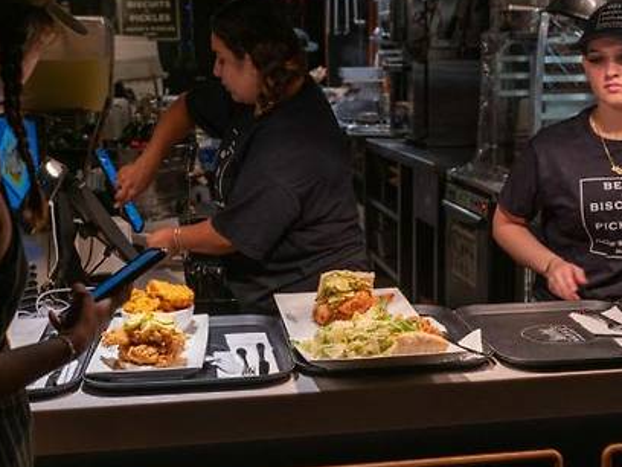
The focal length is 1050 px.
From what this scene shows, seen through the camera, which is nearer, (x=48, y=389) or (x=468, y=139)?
(x=48, y=389)

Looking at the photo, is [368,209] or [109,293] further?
[368,209]

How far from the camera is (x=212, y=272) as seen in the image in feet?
10.8

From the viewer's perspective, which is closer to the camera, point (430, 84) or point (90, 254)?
point (90, 254)

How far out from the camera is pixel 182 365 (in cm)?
207

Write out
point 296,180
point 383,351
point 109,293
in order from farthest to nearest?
1. point 296,180
2. point 383,351
3. point 109,293

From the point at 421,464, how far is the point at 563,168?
3.65ft

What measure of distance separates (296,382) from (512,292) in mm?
2950

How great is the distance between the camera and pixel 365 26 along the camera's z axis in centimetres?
1184

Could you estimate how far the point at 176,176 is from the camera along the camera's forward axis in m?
3.99

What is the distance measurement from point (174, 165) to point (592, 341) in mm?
2098

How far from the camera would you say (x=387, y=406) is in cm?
204

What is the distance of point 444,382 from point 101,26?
1424mm

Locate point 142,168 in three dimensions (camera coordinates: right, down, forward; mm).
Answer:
(-553, -212, 3468)

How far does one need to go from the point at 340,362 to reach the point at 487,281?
3.03m

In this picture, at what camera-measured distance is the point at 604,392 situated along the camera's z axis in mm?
2086

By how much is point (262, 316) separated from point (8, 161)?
0.67m

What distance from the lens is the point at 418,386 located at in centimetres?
203

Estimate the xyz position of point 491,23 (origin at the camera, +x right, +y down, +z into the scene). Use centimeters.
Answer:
(109, -126, 634)

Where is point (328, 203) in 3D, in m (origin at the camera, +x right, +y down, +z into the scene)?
(0.05, -0.08, 2.99)

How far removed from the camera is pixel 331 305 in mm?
2340

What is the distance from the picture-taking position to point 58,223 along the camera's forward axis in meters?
2.65

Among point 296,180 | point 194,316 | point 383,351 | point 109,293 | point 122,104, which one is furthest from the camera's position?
point 122,104
